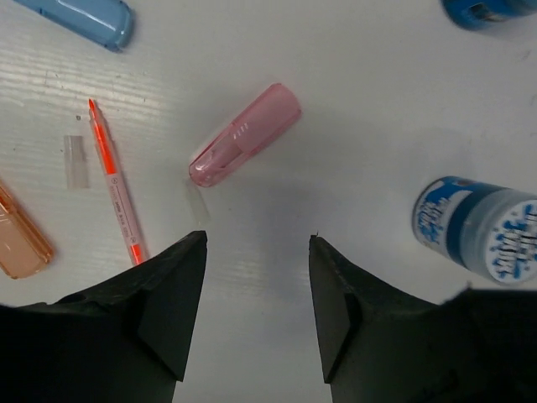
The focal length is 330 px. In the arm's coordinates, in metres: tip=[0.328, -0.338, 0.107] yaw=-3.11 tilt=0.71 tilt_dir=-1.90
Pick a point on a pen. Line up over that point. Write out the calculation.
Pen: at (123, 210)
Where the gripper would land: (224, 201)
Error right in the image ≈ -0.066 m
Error up in the image ≈ -0.002 m
Image right, in the arm's axes = (cos(yaw), sin(yaw)) = (cos(-3.11), sin(-3.11)) = (-1.000, -0.032)
Image up, in the arm's axes = (-sin(yaw), cos(yaw)) = (0.032, -1.000)
Move = error right × image right + error up × image up = -0.066 × (-1.000, -0.032) + (-0.002) × (0.032, -1.000) = (0.066, 0.004) m
New position = tip + move = (0.328, -0.338) + (0.066, 0.004) = (0.394, -0.334) m
Length of the move = √(0.066² + 0.004²) = 0.066 m
Lined up already (within 0.02 m)? 0.066 ≥ 0.02, so no
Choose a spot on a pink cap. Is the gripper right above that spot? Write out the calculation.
Pink cap: at (274, 111)
Where the gripper would land: (224, 201)
Error right in the image ≈ 0.031 m
Error up in the image ≈ 0.061 m
Image right, in the arm's axes = (cos(yaw), sin(yaw)) = (cos(-3.11), sin(-3.11)) = (-1.000, -0.032)
Image up, in the arm's axes = (-sin(yaw), cos(yaw)) = (0.032, -1.000)
Move = error right × image right + error up × image up = 0.031 × (-1.000, -0.032) + 0.061 × (0.032, -1.000) = (-0.029, -0.062) m
New position = tip + move = (0.328, -0.338) + (-0.029, -0.062) = (0.299, -0.400) m
Length of the move = √((-0.029)² + (-0.062)²) = 0.068 m
Lined up (within 0.02 m)? 0.068 ≥ 0.02, so no
